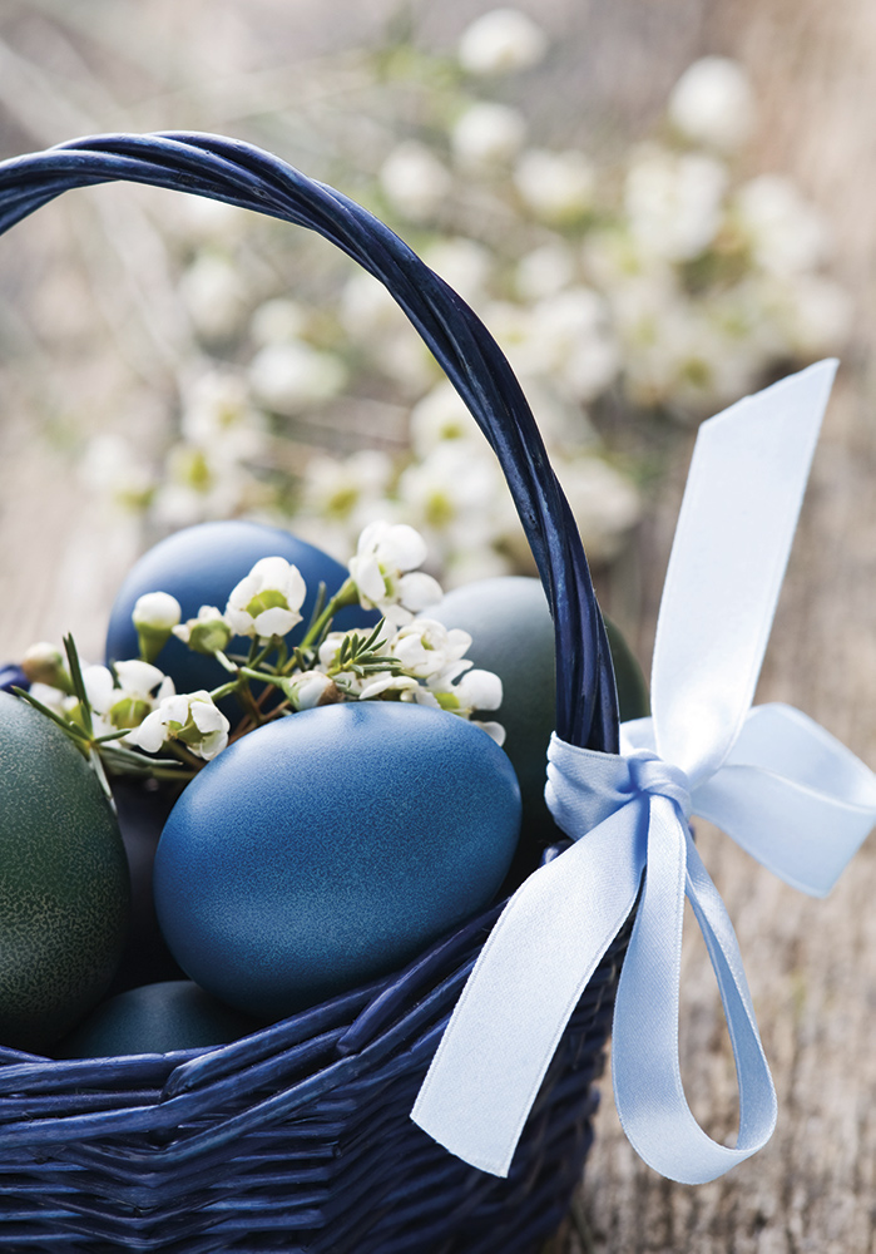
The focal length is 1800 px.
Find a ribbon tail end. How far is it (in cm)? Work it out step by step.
Location: (458, 1150)
Endpoints: (411, 1115), (506, 1176)
Apparent size = sqrt((506 - 411)^2 + (1176 - 1115)^2) = 113 px
Real size: about 1.5 cm
Distance from the camera = focal length * real size / apparent size = 1800 * 1.5 / 113 = 23.9 cm
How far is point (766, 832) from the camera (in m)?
0.28
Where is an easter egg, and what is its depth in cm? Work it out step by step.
Location: (332, 852)
Endpoints: (167, 939), (508, 759)
Apparent size = sqrt((508 - 167)^2 + (939 - 759)^2) = 386 px
Real size: about 5.3 cm
Distance from the camera = focal length * real size / apparent size = 1800 * 5.3 / 386 = 24.7 cm
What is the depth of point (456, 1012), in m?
0.24
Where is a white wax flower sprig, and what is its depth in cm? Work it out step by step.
Location: (280, 669)
Endpoints: (39, 710), (464, 631)
Apparent size = sqrt((464 - 39)^2 + (710 - 631)^2) = 432 px
Real size: about 6.4 cm
Distance from the camera = focal length * real size / apparent size = 1800 * 6.4 / 432 = 26.7 cm
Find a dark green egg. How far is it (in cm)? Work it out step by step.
Location: (529, 679)
Endpoints: (499, 578), (557, 834)
Apparent size = sqrt((557 - 499)^2 + (834 - 578)^2) = 262 px
Real size: about 4.1 cm
Distance from the camera = focal length * real size / apparent size = 1800 * 4.1 / 262 = 28.2 cm
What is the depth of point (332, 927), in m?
0.24
